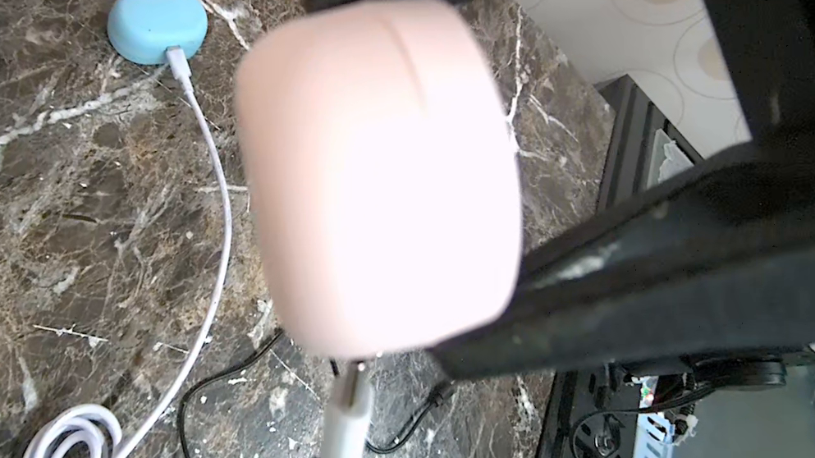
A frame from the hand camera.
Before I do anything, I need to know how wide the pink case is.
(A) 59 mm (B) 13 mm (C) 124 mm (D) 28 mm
D
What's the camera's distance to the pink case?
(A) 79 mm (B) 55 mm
B
